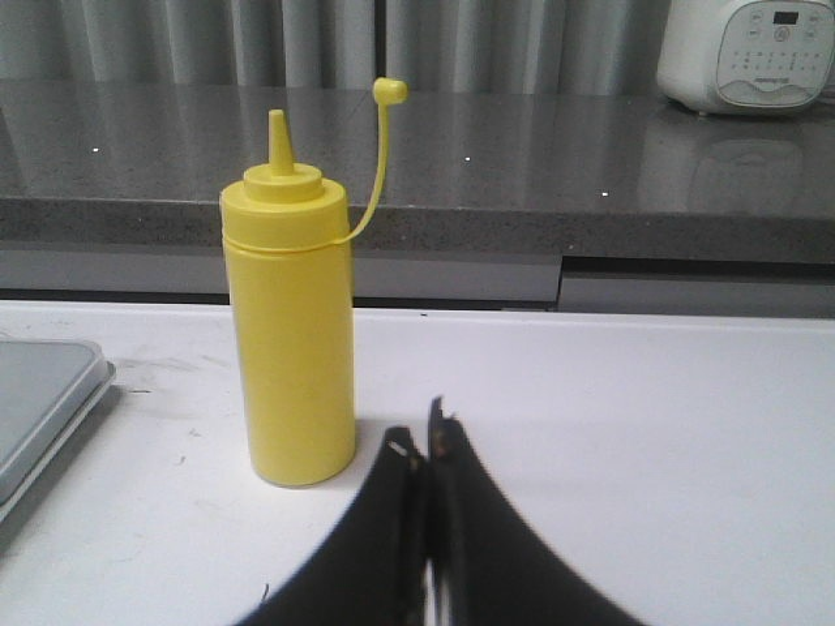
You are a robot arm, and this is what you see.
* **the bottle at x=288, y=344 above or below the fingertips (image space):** above
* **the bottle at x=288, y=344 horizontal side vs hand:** left
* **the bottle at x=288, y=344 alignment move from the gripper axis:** left by 6.6 cm, then down by 6.3 cm
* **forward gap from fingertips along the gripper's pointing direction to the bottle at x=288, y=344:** 19.3 cm
